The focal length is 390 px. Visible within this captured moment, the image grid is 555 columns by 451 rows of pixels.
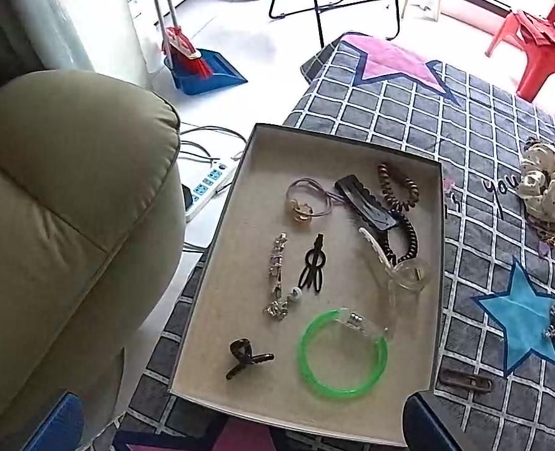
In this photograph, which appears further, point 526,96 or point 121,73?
point 526,96

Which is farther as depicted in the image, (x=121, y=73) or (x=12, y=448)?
(x=121, y=73)

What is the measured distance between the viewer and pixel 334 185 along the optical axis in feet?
1.35

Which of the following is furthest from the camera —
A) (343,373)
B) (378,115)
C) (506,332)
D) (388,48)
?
(388,48)

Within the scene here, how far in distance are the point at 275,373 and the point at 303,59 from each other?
4.574ft

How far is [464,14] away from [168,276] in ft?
6.62

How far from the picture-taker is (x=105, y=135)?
523mm

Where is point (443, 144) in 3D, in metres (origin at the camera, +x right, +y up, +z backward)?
(0.215, 0.110, -0.462)

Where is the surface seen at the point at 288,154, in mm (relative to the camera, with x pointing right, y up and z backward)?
(13, 80, -428)

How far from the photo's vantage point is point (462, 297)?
354 mm

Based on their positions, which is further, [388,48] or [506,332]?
[388,48]

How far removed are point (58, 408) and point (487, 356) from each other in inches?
14.50

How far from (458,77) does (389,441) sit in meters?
0.54

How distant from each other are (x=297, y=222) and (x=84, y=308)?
0.39m

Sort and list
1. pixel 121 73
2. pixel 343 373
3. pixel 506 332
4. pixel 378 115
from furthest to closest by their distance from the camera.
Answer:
pixel 121 73 → pixel 378 115 → pixel 506 332 → pixel 343 373

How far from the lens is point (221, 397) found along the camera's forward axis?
297 millimetres

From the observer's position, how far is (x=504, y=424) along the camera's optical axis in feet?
0.94

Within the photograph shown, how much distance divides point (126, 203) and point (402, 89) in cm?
43.2

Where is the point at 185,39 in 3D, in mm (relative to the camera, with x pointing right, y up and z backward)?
(-292, 639, -1169)

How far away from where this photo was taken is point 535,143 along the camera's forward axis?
0.47 metres

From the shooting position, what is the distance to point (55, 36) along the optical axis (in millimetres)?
673

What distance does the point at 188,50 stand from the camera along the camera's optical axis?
3.858 ft

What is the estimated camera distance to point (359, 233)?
38.3 centimetres
